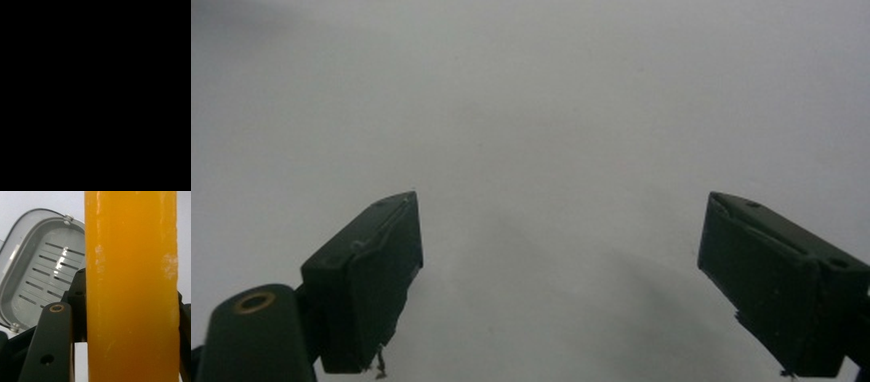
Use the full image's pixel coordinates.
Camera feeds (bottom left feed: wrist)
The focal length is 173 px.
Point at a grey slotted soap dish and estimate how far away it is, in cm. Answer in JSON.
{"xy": [33, 282], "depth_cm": 18.9}
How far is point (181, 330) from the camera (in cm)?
7.6
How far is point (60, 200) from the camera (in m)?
0.239
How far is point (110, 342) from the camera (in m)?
0.069
